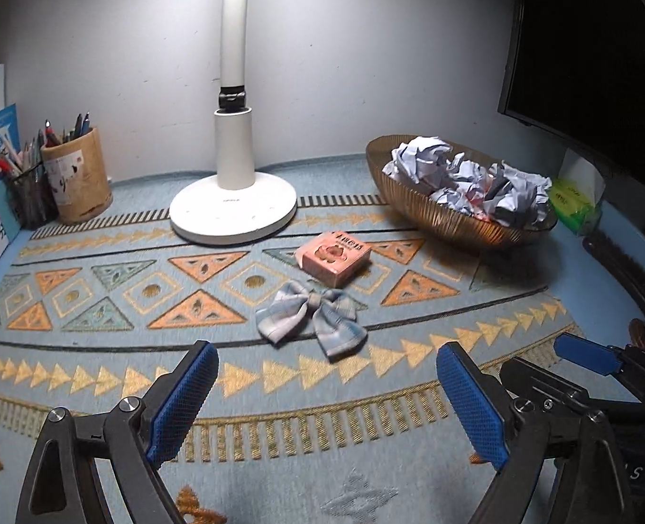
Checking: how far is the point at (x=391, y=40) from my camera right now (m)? About 0.326 metres
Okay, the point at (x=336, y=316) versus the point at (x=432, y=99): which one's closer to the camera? The point at (x=336, y=316)
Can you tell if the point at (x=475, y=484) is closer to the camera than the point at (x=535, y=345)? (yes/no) Yes
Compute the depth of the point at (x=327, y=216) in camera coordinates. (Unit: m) About 0.351 metres
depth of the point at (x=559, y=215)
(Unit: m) About 0.434 metres
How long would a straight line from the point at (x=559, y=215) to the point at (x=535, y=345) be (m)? About 0.390 metres
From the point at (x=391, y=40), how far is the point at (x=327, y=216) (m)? About 0.284 metres
